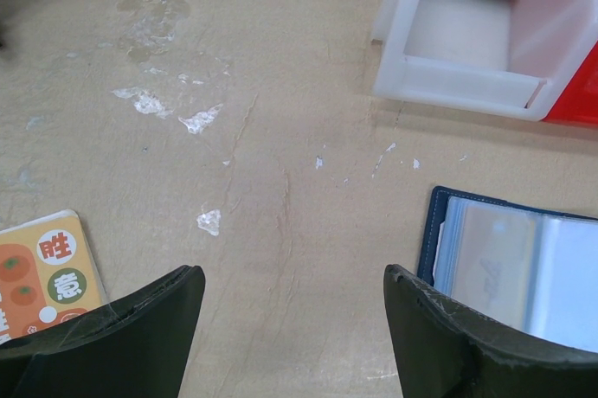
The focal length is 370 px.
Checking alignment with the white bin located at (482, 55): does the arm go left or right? Right
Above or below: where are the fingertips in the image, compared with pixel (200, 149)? Below
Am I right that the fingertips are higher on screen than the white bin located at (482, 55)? No
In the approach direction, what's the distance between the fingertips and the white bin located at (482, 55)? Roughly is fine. Roughly 19 centimetres
